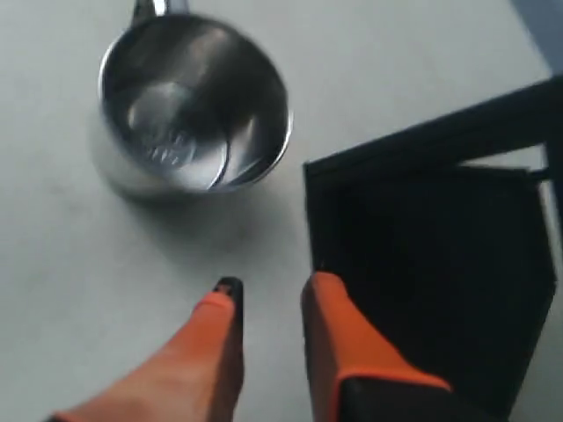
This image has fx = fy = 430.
- Is it the mug @ (194,100) or the surface at (296,24) that's closer to the camera?
1: the mug @ (194,100)
2: the surface at (296,24)
- 1
- Find the depth of the surface at (154,389).
1: 6.6 cm
2: 2.1 cm
3: 3.8 cm
- 1
- Which has more distance from the camera: the surface at (25,18) or the surface at (287,18)?
1: the surface at (287,18)
2: the surface at (25,18)
- 1
